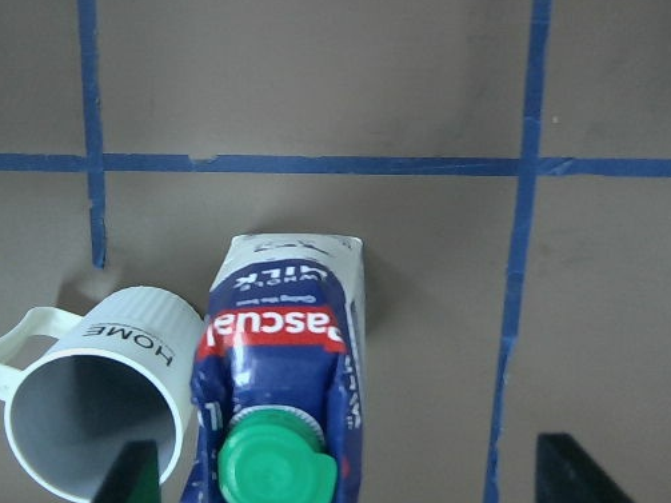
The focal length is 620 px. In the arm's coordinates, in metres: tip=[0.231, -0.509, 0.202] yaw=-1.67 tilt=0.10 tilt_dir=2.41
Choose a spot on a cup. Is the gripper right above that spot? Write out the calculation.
Cup: pixel (106, 387)
Going straight down, the gripper lands at: (343, 405)
Gap right in the image ~ -0.139 m
Gap up in the image ~ -0.070 m (measured in the arm's xy plane; from this camera angle, the point appears above the landing spot)
Image right, in the arm's axes = (cos(yaw), sin(yaw)) = (cos(-1.67), sin(-1.67)) = (-0.099, -0.995)
Image up, in the arm's axes = (-sin(yaw), cos(yaw)) = (0.995, -0.099)
Move = gap right * image right + gap up * image up = -0.139 * (-0.099, -0.995) + (-0.070) * (0.995, -0.099) = (-0.056, 0.145) m
Target = tip + move = (0.231, -0.509) + (-0.056, 0.145) = (0.175, -0.364) m
Distance to move = sqrt((-0.056)**2 + 0.145**2) = 0.155 m
Lined up (within 0.02 m)? 0.155 >= 0.02, so no
